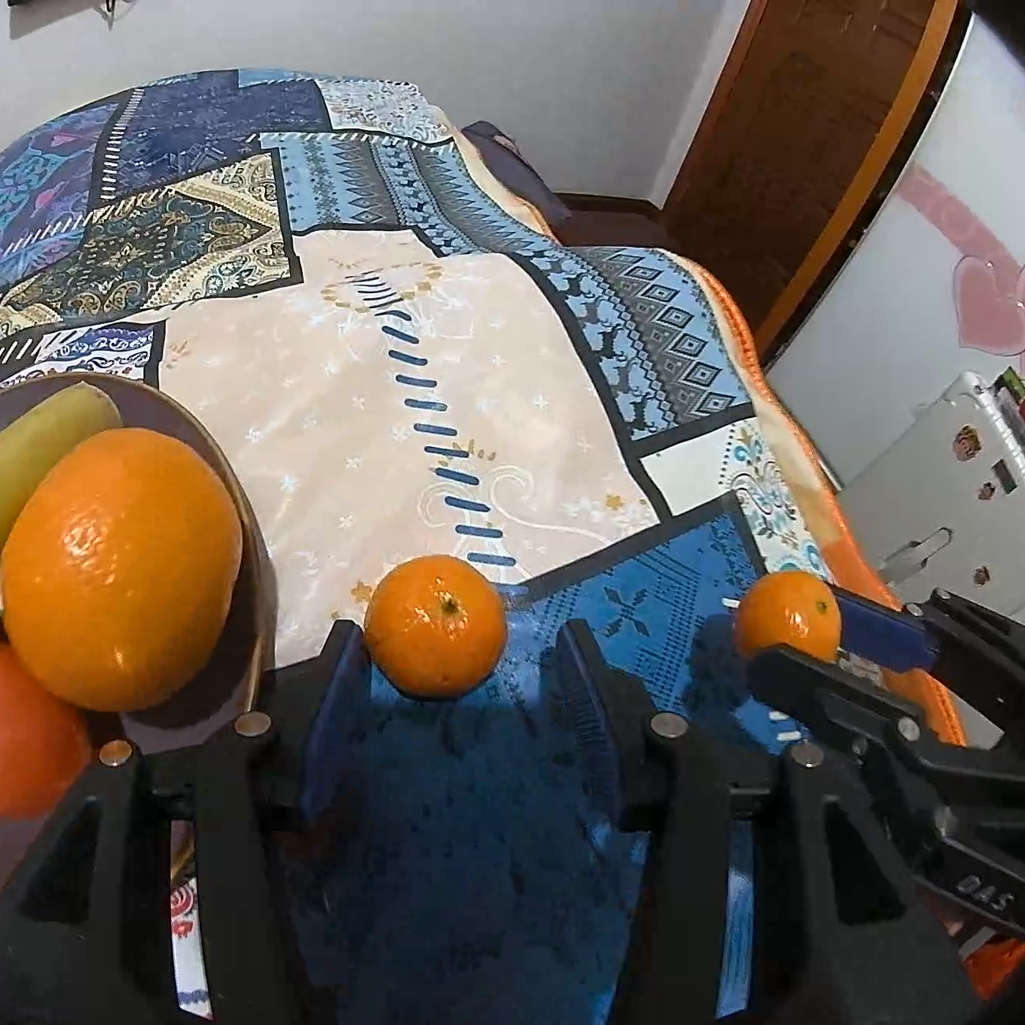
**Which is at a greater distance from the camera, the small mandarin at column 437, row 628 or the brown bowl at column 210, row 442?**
brown bowl

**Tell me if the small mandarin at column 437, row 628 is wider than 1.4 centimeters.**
yes

